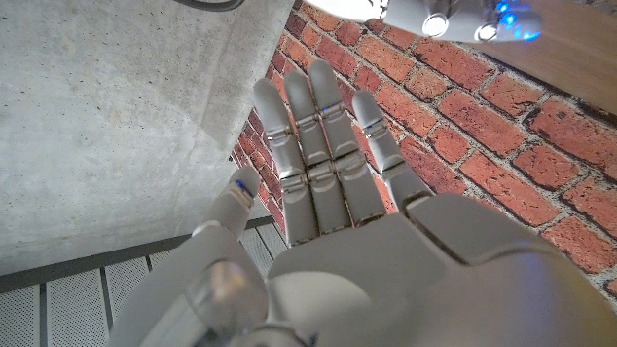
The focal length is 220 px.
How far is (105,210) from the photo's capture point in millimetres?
1015

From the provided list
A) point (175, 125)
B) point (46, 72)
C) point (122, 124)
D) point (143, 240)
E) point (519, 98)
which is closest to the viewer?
point (519, 98)

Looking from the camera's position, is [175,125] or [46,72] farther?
[175,125]

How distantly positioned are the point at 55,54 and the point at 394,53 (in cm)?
97.7

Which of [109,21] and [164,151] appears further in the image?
[164,151]

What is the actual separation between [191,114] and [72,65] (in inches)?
14.98

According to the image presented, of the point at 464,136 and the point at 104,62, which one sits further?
the point at 104,62

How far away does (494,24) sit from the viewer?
0.152 metres

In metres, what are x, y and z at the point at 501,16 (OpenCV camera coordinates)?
(0.128, -0.096, 0.149)

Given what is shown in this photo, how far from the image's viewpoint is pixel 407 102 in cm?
60.3

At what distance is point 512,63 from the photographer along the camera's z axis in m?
0.463

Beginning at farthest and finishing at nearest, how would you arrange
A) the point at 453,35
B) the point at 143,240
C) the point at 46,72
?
the point at 143,240 > the point at 46,72 > the point at 453,35

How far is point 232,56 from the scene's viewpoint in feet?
3.047

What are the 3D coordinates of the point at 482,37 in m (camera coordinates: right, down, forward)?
(0.123, -0.089, 0.159)

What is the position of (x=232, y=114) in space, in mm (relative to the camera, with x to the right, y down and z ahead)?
(-393, -276, 1106)

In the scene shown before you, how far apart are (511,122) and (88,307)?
1.694 meters

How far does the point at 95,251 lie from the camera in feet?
3.717

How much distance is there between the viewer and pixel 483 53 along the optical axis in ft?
1.652

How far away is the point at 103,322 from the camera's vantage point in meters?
0.968

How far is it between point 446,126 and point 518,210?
0.222m

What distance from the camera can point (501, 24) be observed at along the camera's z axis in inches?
5.92

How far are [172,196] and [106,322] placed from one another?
595mm

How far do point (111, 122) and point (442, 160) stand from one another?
1.125 metres
